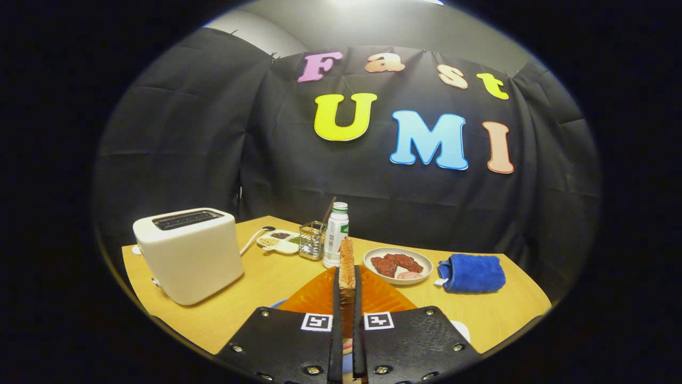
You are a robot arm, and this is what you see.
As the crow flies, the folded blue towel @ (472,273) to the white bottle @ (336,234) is 36.5 cm.
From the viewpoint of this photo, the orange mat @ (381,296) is 9.1 cm away.
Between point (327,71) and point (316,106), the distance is 33.1 cm.
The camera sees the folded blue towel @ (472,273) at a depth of 30.5 cm.
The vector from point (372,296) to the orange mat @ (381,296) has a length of 0.5 cm.
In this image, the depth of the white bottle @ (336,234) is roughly 41.5 cm.
